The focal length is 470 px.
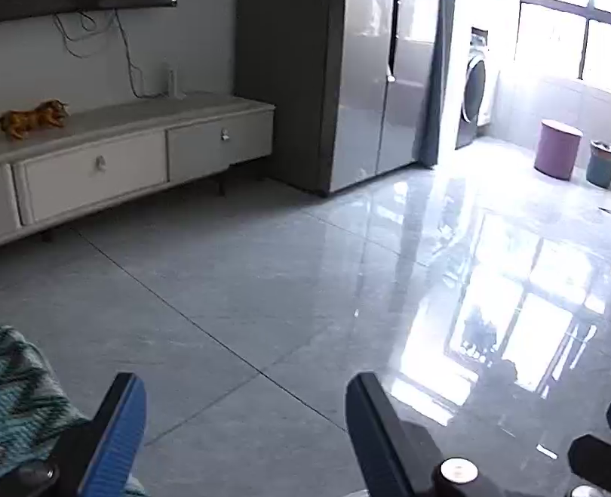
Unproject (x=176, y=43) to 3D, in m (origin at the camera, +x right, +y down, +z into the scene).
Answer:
(-0.546, -0.913, 1.855)

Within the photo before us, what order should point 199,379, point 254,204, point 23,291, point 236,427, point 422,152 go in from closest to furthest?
1. point 236,427
2. point 199,379
3. point 23,291
4. point 254,204
5. point 422,152

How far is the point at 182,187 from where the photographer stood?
208.6cm

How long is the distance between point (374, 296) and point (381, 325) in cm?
15.4

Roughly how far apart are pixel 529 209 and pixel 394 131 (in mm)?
860

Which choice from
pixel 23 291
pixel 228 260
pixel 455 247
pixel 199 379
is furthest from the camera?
pixel 455 247

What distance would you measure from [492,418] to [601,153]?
2.828 meters

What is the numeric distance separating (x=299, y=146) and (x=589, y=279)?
4.660 ft

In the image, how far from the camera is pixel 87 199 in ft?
4.914

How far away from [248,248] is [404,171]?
1327 mm

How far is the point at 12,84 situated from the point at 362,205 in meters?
1.547

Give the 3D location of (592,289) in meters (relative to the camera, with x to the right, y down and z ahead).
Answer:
(1.190, 0.157, 1.641)

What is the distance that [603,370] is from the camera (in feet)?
3.938

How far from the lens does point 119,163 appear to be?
1552 mm

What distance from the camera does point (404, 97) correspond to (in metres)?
2.303

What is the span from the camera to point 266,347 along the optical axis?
118.6cm

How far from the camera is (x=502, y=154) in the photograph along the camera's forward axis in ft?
11.026

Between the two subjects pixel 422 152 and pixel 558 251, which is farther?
pixel 422 152

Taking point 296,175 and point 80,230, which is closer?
point 80,230

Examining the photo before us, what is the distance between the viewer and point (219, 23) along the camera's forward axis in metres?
1.996

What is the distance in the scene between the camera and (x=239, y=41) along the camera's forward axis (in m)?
2.078

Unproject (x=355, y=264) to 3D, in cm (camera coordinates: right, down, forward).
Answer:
(17.5, 5.6, 161.5)

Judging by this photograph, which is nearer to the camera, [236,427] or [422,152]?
[236,427]
